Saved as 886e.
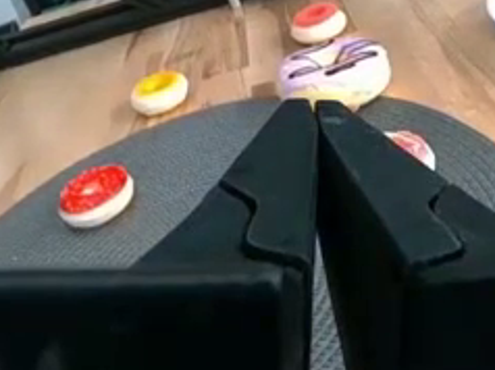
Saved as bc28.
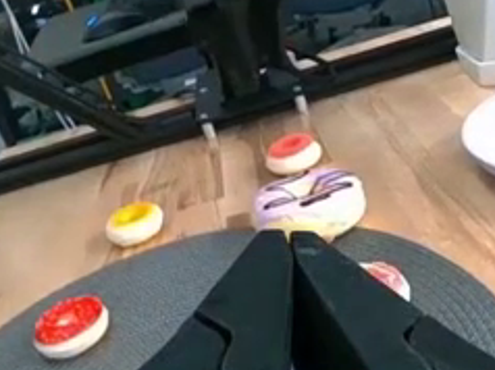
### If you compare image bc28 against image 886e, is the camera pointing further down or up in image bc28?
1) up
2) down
1

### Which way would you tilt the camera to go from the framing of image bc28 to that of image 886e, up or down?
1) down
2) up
1

